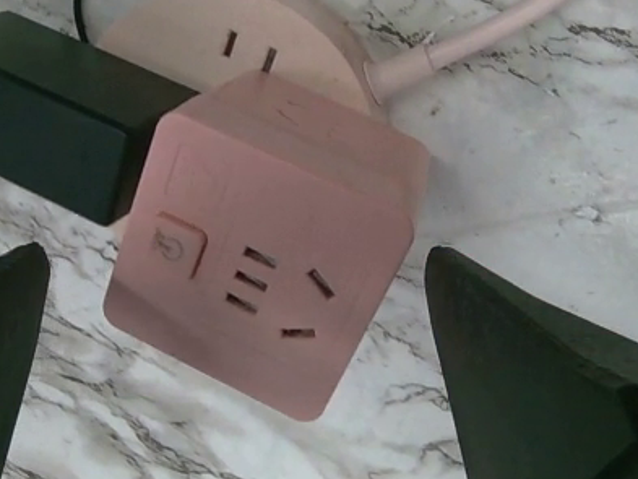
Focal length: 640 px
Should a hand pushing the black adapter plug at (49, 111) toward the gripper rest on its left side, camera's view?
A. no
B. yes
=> B
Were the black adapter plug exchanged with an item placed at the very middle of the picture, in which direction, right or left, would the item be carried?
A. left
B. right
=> A
